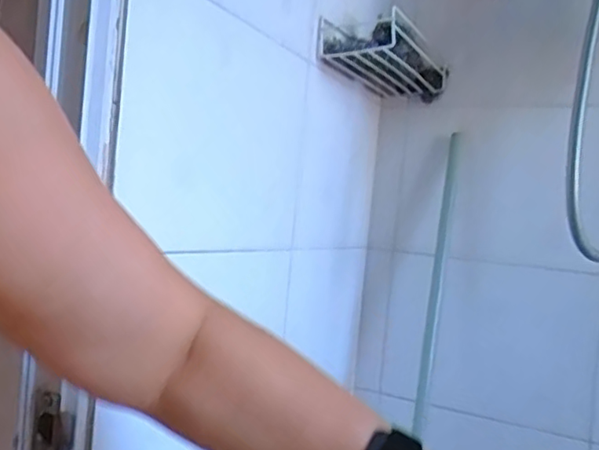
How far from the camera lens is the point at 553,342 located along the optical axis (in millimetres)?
939

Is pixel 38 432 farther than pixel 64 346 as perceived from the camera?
Yes

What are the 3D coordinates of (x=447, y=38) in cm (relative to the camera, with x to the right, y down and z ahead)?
(28.0, -35.1, 110.6)

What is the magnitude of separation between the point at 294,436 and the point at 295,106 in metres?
0.526

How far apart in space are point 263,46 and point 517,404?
75.2 cm

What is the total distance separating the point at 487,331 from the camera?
40.75 inches

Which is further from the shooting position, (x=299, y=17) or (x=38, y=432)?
(x=299, y=17)

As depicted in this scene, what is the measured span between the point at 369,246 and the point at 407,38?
0.383 m

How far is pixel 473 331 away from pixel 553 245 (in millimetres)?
256

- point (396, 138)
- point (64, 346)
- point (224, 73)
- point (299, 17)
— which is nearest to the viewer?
point (64, 346)

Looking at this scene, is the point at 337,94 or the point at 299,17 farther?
the point at 337,94

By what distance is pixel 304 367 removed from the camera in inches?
14.51

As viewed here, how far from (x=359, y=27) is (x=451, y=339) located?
1.927 ft

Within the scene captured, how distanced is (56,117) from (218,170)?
474mm

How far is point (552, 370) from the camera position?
0.961 meters

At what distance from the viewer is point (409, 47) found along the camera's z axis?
80.8cm

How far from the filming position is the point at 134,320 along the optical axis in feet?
1.021

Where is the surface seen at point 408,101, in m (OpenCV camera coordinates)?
(0.190, -0.215, 1.023)

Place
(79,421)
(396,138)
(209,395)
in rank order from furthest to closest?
(396,138) > (79,421) > (209,395)

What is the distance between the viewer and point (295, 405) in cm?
34.6

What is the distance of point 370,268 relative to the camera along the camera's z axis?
3.444 feet

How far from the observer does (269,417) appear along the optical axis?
342 mm

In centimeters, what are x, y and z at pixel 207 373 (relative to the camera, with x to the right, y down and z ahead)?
(-5.4, 8.8, 34.6)
